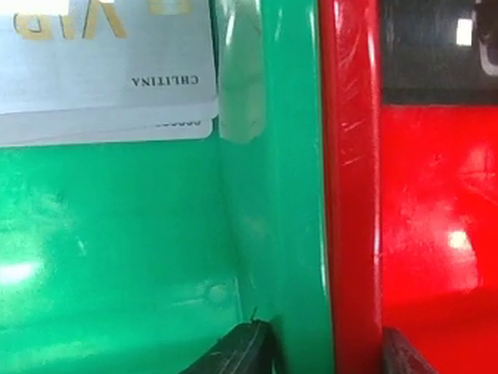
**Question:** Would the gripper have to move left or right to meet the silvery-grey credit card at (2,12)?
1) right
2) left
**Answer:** 2

